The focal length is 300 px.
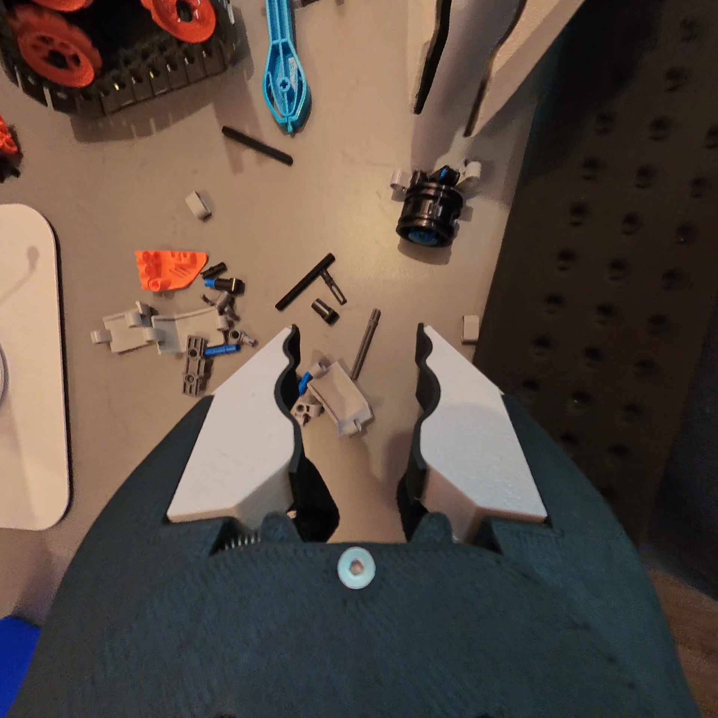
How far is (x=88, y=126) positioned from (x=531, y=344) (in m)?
0.30

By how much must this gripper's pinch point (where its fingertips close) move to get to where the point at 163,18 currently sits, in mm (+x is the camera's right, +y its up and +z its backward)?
(-105, 167, -10)

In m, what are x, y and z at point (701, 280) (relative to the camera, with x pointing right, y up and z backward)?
(0.158, 0.036, -0.139)

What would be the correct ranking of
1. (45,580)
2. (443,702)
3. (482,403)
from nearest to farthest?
1. (443,702)
2. (482,403)
3. (45,580)

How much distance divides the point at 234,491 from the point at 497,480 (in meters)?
0.06

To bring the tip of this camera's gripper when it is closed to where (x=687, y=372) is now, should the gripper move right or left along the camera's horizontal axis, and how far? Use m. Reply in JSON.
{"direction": "right", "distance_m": 0.154}

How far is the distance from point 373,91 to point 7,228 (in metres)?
0.26

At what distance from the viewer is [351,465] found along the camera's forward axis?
0.19 meters

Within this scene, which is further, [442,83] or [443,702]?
[442,83]

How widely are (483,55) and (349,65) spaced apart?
2.91 inches

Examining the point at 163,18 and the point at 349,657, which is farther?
the point at 163,18

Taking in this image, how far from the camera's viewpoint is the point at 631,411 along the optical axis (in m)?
0.14

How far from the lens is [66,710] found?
0.04 m

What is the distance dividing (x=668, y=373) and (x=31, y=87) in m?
0.37

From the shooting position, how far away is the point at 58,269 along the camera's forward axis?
20.5 cm

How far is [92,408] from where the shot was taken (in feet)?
0.68

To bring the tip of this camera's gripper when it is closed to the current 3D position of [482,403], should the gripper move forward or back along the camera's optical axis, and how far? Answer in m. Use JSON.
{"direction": "back", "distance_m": 0.064}

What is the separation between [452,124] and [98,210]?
23.0 centimetres

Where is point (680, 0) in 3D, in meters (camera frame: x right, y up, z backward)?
(0.142, 0.159, -0.134)

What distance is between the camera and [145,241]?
196mm

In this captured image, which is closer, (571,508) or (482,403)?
(571,508)

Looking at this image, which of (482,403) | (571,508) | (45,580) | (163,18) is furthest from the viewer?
(45,580)

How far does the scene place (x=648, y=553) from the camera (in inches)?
7.04

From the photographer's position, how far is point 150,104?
7.51 inches

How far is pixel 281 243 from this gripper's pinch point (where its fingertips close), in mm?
80

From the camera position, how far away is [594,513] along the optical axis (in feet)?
0.20

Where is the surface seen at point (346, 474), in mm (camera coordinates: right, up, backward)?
(-8, -72, -187)
